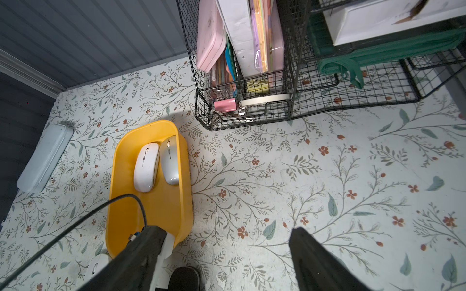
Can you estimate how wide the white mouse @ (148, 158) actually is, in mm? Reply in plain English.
The white mouse @ (148, 158) is roughly 48 millimetres across.
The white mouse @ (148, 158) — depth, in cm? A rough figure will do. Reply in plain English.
In this image, the depth of the white mouse @ (148, 158) is roughly 38 centimetres.
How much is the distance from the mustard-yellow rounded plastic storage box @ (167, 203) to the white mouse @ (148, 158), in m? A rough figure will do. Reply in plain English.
The white mouse @ (148, 158) lies at a distance from the mustard-yellow rounded plastic storage box @ (167, 203) of about 0.11 metres.
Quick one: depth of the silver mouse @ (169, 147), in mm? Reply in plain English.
The silver mouse @ (169, 147) sits 377 millimetres from the camera.
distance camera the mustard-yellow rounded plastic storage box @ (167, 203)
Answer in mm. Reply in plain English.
The z-distance from the camera to the mustard-yellow rounded plastic storage box @ (167, 203) is 367 millimetres.
